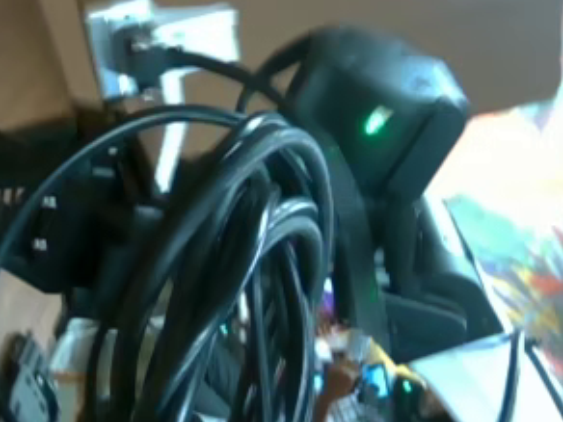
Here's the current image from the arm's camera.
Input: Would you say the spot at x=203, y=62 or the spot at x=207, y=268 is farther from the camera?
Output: spot at x=203, y=62
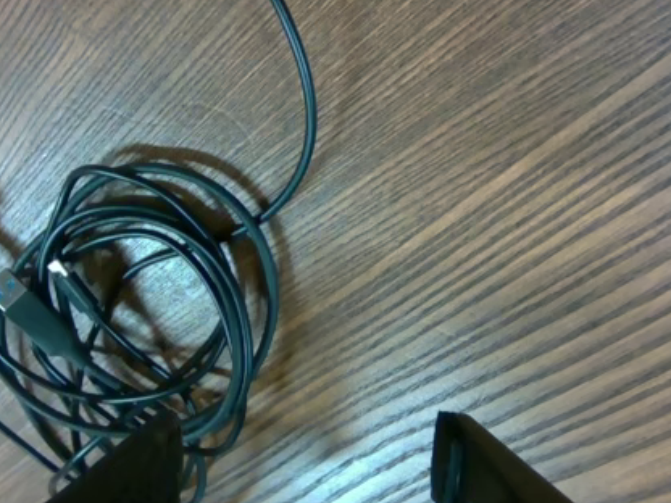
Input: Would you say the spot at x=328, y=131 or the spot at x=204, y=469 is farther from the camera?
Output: spot at x=204, y=469
